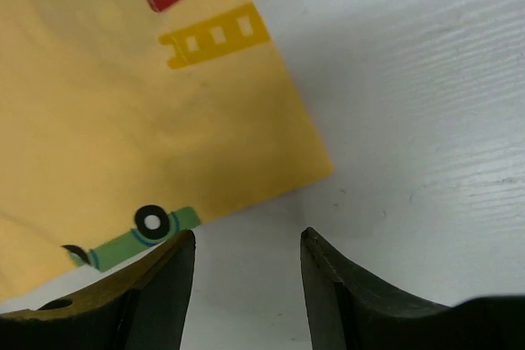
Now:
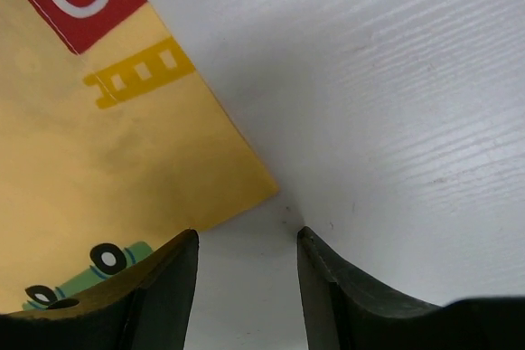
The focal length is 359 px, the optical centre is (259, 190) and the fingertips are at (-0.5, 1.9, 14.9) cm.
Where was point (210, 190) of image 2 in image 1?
[265, 164]
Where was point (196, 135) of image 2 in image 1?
[261, 106]
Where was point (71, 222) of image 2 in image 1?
[123, 182]
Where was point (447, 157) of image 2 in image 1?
[522, 156]
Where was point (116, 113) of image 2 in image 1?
[185, 75]
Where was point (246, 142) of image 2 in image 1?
[310, 119]
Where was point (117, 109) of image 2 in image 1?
[186, 71]
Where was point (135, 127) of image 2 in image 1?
[202, 90]
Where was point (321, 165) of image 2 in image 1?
[383, 151]
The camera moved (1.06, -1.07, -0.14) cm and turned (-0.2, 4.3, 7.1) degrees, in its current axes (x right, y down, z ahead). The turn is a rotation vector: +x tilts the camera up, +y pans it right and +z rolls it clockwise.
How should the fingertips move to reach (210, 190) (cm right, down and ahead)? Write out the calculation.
Same point in image 1: (265, 164)
Lens distortion: small
With the camera's turn undone = (265, 164) rotated by (0.2, -4.3, -7.1) degrees = (235, 164)
Disparity in y = 164 - 190 = -26 px
Pixels from centre = 164 - 190 = -26 px
Depth = (focal length * move down - pixels from centre * move ahead) / disparity = (359 * (-1.07) - (-26) * (-0.14)) / (-26) = (-384.13 - 3.64) / (-26) = -387.77 / (-26) = 14.9 cm
Right of the camera = (x - centre x) * depth / focal length = (210 - 259) * 14.9 / 359 = -2.0 cm
Down from the camera = (y - centre y) * depth / focal length = (190 - 190) * 14.9 / 359 = 0.0 cm
Offset = (right, down, depth) - fingertips = (-2.0, 0.0, 14.9) - (-0.5, 1.9, 14.9) = (-1.5, -1.9, 0.0) cm
Between the fingers? maybe
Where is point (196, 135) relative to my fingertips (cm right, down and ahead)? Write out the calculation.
Same point in image 1: (261, 106)
Lens distortion: small
With the camera's turn undone = (261, 106) rotated by (0.2, -4.3, -7.1) degrees = (224, 106)
Disparity in y = 106 - 135 = -29 px
Pixels from centre = 106 - 190 = -84 px
Depth = (focal length * move down - pixels from centre * move ahead) / disparity = (359 * (-1.07) - (-84) * (-0.14)) / (-29) = (-384.13 - 11.76) / (-29) = -395.89 / (-29) = 13.7 cm
Right of the camera = (x - centre x) * depth / focal length = (196 - 259) * 13.7 / 359 = -2.4 cm
Down from the camera = (y - centre y) * depth / focal length = (135 - 190) * 13.7 / 359 = -2.1 cm
Offset = (right, down, depth) - fingertips = (-2.4, -2.1, 13.7) - (-0.5, 1.9, 14.9) = (-1.9, -4.0, -1.2) cm
Between the fingers? no
